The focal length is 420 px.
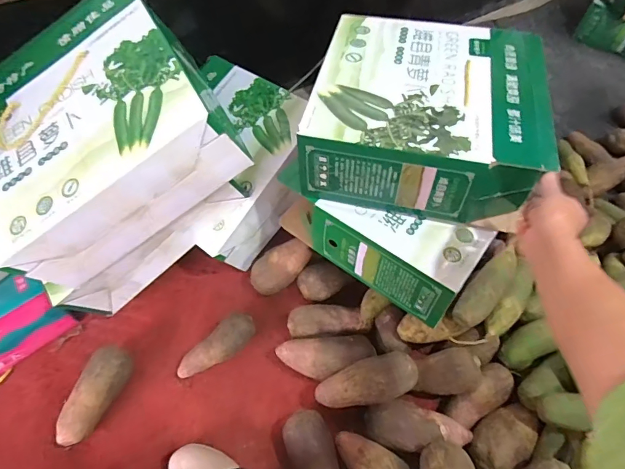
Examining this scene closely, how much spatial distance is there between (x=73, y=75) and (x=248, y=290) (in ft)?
1.646

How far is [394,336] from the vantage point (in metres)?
0.795

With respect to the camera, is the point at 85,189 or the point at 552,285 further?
the point at 85,189

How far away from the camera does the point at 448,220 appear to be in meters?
0.677

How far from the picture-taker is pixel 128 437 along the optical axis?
73.2 centimetres

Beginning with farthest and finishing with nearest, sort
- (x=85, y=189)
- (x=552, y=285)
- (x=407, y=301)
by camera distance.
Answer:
(x=407, y=301) > (x=85, y=189) > (x=552, y=285)

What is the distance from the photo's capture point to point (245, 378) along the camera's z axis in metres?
0.791

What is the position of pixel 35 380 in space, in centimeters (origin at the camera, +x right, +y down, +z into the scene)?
(-49.4, 26.1, 77.0)

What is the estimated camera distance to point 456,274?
618 mm

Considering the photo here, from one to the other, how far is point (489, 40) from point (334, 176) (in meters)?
0.388

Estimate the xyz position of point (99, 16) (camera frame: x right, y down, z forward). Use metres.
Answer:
(-0.332, -0.340, 0.662)

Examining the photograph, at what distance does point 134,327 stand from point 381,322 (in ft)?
1.582

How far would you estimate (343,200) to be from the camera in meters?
0.705

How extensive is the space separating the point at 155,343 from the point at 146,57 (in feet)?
1.687

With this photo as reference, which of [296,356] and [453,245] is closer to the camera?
[453,245]

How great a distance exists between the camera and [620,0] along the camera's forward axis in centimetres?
137.4

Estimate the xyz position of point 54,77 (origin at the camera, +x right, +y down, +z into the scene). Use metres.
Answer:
(-0.391, -0.238, 0.646)

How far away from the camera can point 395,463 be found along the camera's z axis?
668 millimetres

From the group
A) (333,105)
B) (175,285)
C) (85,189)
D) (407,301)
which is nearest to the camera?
(85,189)

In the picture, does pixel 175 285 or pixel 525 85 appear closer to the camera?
pixel 525 85

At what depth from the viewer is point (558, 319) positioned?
0.391m

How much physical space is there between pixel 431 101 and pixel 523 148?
151mm

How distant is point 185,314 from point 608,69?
1.665 m
